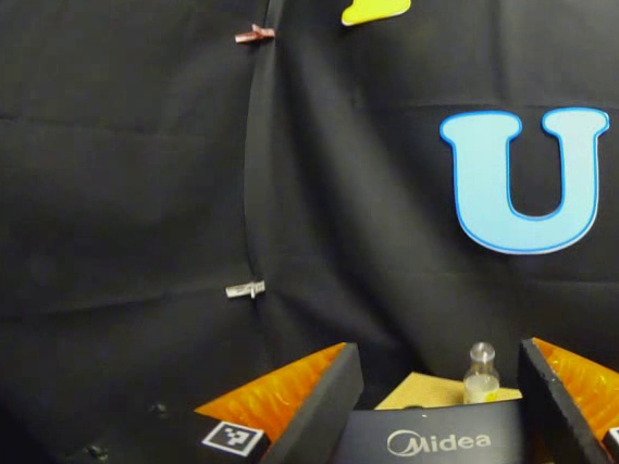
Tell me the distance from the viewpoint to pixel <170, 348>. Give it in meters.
0.704 meters.
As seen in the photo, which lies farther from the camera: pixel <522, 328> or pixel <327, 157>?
Pixel <327, 157>.
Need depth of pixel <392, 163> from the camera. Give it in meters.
0.700 meters.
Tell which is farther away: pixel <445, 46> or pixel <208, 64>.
Pixel <208, 64>.
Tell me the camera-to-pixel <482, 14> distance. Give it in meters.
0.530 meters.
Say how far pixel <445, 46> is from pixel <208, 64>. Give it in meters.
0.578 meters.
